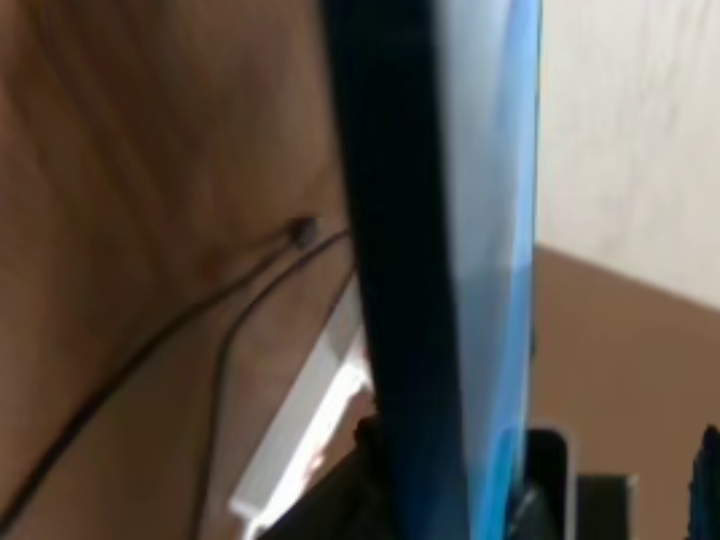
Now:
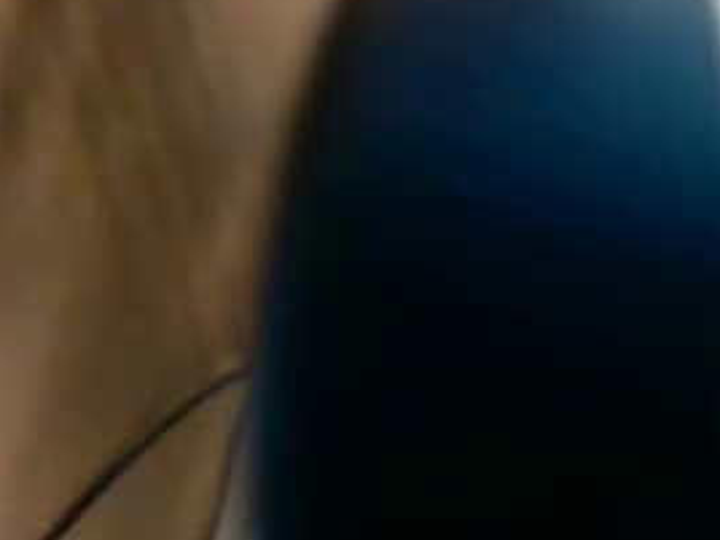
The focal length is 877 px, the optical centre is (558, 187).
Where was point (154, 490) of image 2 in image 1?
[141, 421]
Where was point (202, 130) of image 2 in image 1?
[132, 56]
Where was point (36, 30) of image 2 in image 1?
out of view
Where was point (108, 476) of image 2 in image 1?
[89, 412]
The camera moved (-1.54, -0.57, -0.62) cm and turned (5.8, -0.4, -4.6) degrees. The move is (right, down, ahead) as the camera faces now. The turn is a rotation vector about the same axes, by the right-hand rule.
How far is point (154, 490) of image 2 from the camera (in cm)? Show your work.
Match in image 1: (141, 421)
Lens distortion: small
Corrected for the turn = (141, 421) rotated by (-5.8, 0.4, 4.6) degrees = (114, 482)
Disparity in x = 114 - 154 = -40 px
Pixels from centre = 114 - 558 = -444 px
Depth = (focal length * move right - pixels from centre * move ahead) / disparity = (877 * (-1.54) - (-444) * (-0.62)) / (-40) = (-1350.58 - 275.28) / (-40) = -1625.86 / (-40) = 40.6 cm
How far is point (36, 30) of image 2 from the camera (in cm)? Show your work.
Match in image 1: out of view, so can't triangulate
Depth by eye ~ 22.4 cm
